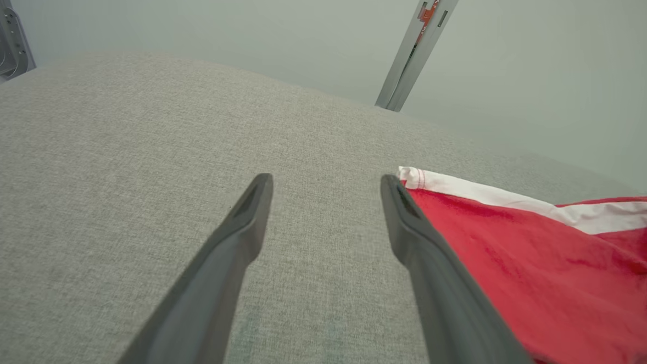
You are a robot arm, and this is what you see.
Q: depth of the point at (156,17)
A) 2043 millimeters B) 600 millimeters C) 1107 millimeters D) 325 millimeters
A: B
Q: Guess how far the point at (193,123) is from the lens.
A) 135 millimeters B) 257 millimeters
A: B
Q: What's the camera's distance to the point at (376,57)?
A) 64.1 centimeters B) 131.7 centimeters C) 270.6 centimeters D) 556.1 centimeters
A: A
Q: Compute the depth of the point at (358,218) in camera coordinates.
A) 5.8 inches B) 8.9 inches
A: B
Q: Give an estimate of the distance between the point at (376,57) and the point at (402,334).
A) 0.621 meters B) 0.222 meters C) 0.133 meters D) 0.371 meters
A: A
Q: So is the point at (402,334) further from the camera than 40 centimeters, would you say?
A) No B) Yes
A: A
